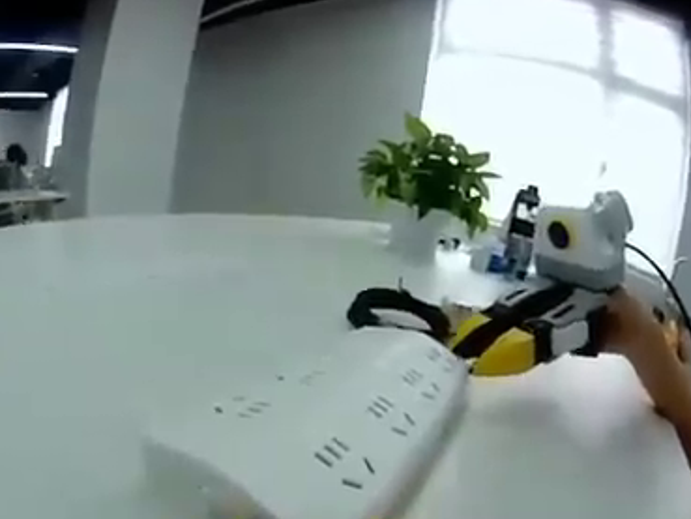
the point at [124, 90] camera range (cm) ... 220.9
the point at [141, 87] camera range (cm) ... 230.3
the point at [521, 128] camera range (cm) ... 218.4
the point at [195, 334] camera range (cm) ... 29.1
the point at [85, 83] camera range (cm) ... 215.2
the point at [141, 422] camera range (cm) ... 16.9
